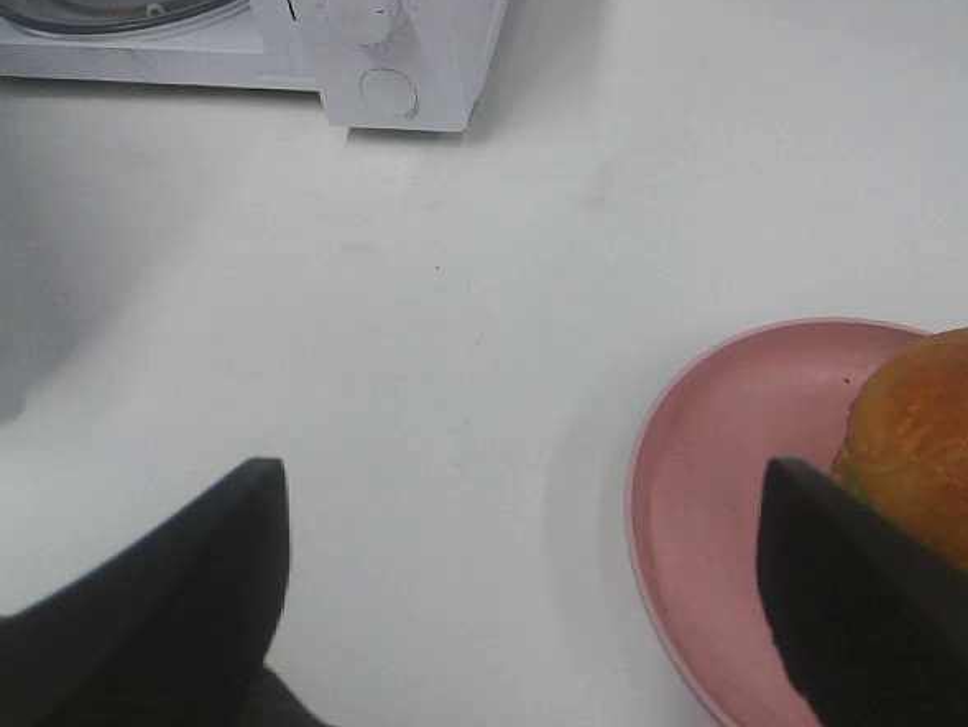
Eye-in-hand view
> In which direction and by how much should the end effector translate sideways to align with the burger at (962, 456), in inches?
For the fingers to line up with the burger at (962, 456), the hand should shift 5.9 inches right.
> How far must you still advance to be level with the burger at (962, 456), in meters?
The forward distance from the fingertips along the gripper's axis to the burger at (962, 456) is 0.136 meters.
